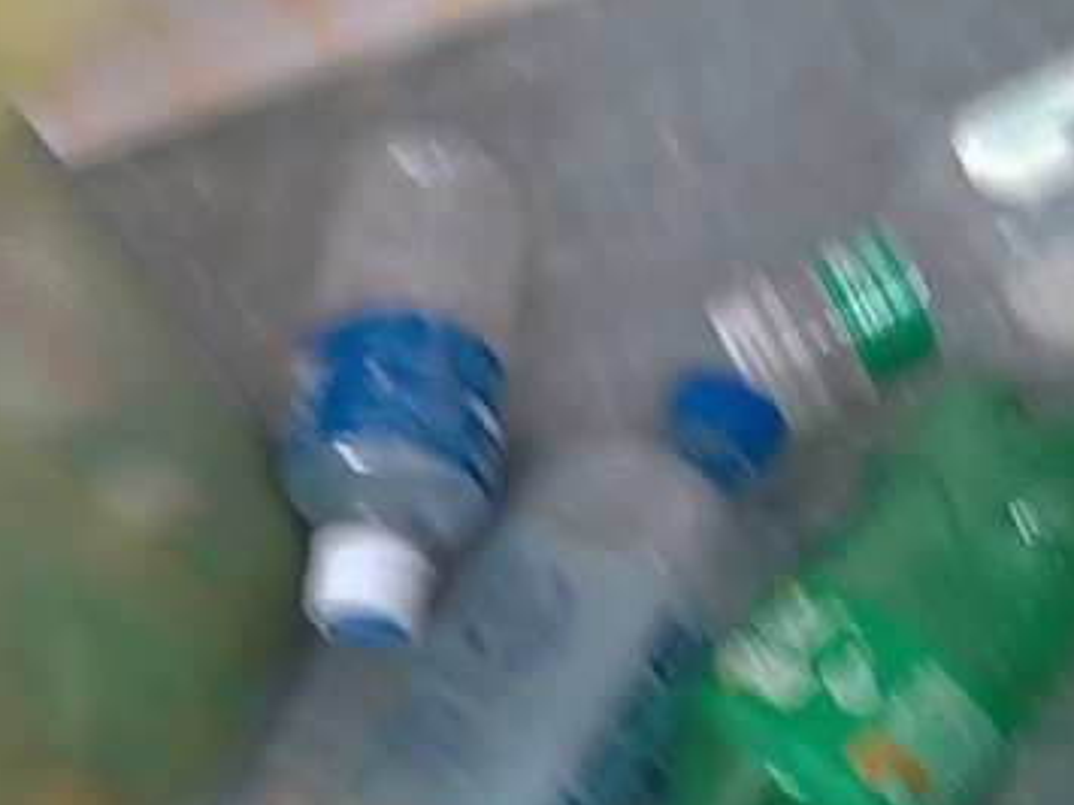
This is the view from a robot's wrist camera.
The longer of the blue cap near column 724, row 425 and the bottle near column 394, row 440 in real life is the bottle.
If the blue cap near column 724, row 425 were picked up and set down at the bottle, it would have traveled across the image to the left.
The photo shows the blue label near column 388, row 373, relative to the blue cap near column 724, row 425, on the left.
